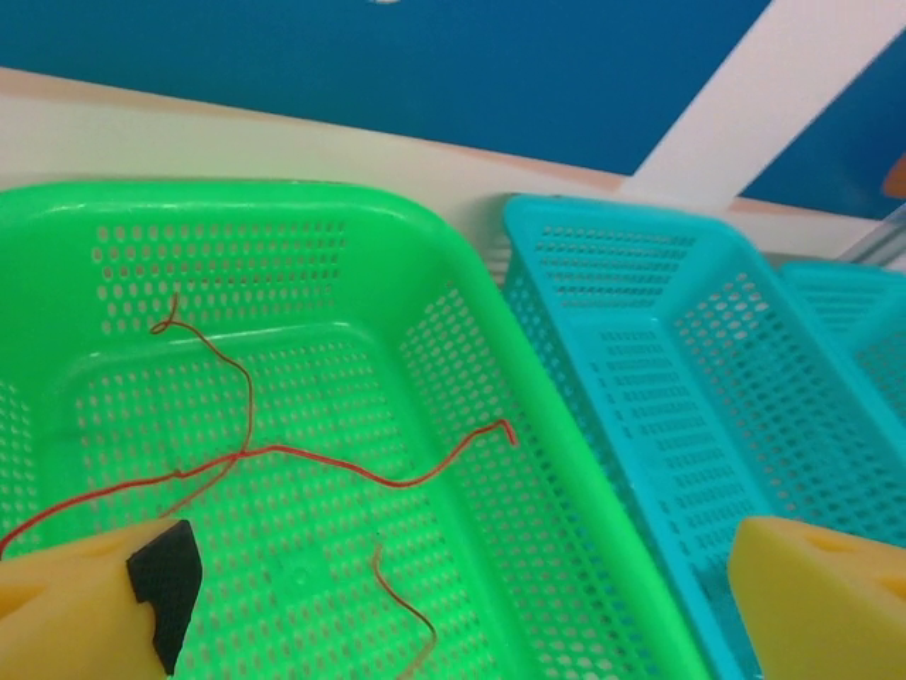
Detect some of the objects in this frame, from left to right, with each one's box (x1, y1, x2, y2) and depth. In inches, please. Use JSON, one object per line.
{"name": "green plastic basket", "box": [0, 183, 706, 680], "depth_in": 14.9}
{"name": "blue plastic basket", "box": [505, 197, 906, 679], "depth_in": 19.3}
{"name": "blue plastic basket", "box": [781, 264, 906, 422], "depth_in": 23.4}

